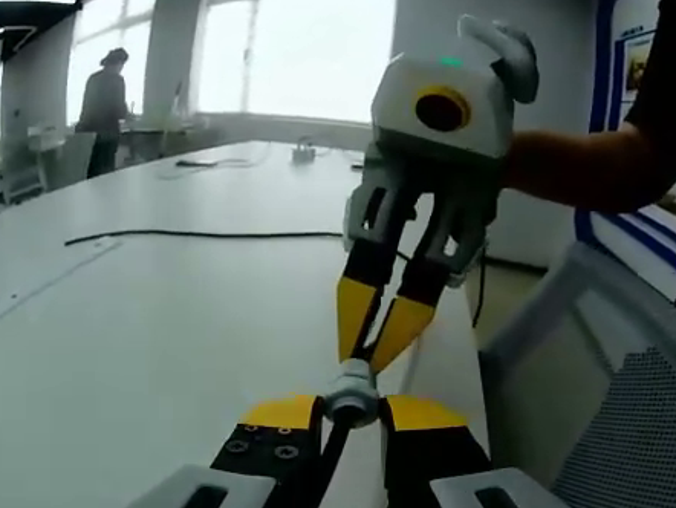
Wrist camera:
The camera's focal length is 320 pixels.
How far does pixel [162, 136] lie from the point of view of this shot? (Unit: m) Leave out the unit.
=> 2.354
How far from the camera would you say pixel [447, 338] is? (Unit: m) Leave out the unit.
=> 0.347
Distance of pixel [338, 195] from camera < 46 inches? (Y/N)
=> Y
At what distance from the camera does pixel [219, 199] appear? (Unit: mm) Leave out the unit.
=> 765
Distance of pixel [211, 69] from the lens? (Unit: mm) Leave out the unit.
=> 2374
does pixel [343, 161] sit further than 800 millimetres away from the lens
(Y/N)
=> Y
